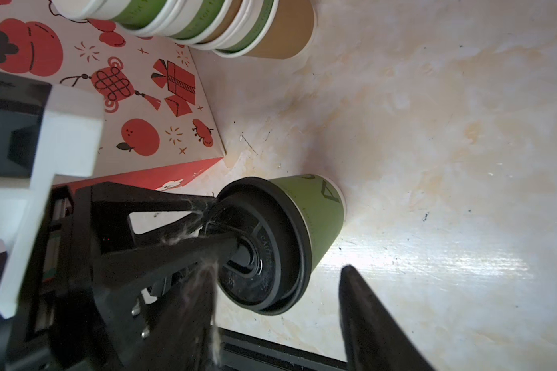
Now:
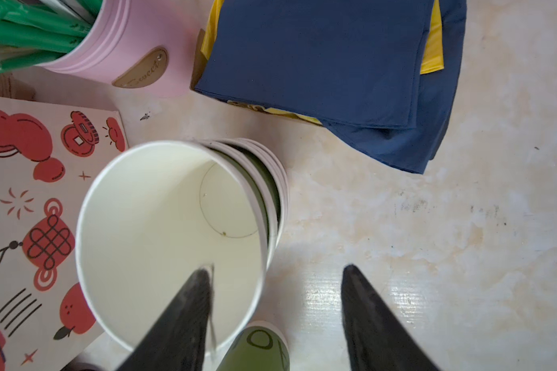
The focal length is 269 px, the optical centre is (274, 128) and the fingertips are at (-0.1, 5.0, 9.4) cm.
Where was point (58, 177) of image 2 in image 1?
[119, 45]
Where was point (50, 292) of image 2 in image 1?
[113, 115]
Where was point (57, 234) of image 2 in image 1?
[118, 80]
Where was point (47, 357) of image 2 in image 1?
[109, 156]
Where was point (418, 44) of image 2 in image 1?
out of view
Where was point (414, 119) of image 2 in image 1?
out of view
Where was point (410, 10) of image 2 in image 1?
out of view
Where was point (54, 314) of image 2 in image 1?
[117, 131]
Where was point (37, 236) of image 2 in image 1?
[102, 76]
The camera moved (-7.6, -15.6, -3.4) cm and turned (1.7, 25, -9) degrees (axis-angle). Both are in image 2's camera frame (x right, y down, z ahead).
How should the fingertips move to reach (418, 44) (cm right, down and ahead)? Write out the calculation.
In image 1: out of view, so can't triangulate
Estimated depth ≈ 23.0 cm
Right of the camera ≈ 12.3 cm
Down from the camera ≈ -6.7 cm
From the fingertips = (right, down, depth) − fingertips = (12.3, -6.7, 23.0) − (-0.1, 5.0, 9.4) = (12.4, -11.7, 13.6) cm
Between the fingers? no
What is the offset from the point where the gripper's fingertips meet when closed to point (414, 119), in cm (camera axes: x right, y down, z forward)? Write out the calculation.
In image 1: out of view, so can't triangulate
Estimated depth ≈ 20.9 cm
Right of the camera = (x − centre x) × depth / focal length = (414 − 274) × 20.9 / 269 = 10.9 cm
Down from the camera = (y − centre y) × depth / focal length = (119 − 128) × 20.9 / 269 = -0.7 cm
From the fingertips = (right, down, depth) − fingertips = (10.9, -0.7, 20.9) − (-0.1, 5.0, 9.4) = (11.0, -5.7, 11.5) cm
Between the fingers? no
